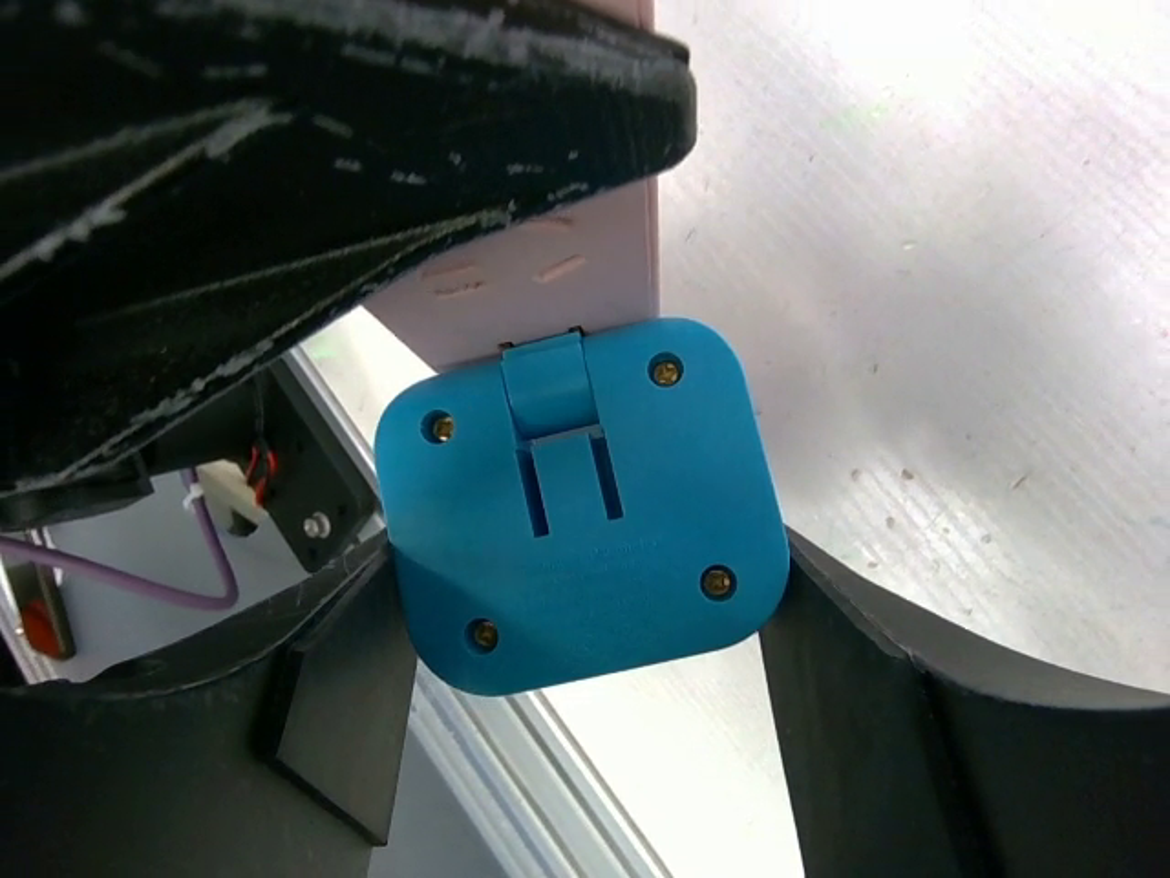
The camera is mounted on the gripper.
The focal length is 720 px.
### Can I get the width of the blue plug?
6.4cm

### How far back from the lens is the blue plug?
11.7cm

